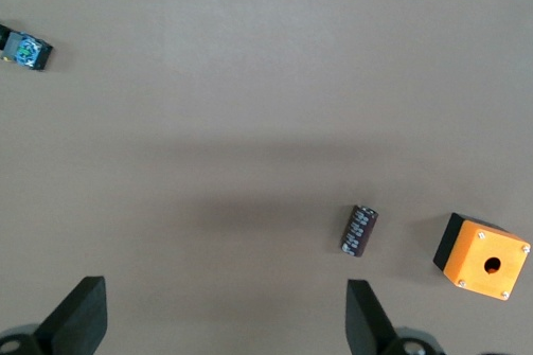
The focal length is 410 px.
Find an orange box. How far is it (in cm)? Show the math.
Location: (483, 256)
Opposite edges: (468, 289), (492, 227)
Size in the image = sqrt((492 - 468)^2 + (289 - 227)^2) = 66 px
Actual size: about 8.2 cm
Distance = focal length * actual size / size in the image = 410 * 8.2 / 66 = 50.9 cm
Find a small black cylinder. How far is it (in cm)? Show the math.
Location: (359, 230)
Opposite edges: (348, 254), (367, 207)
Size in the image = sqrt((367 - 348)^2 + (254 - 207)^2) = 51 px
Actual size: about 6.7 cm
Distance = focal length * actual size / size in the image = 410 * 6.7 / 51 = 53.9 cm
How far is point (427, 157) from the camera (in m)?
0.538
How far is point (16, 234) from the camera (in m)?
0.542
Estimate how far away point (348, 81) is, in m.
0.521
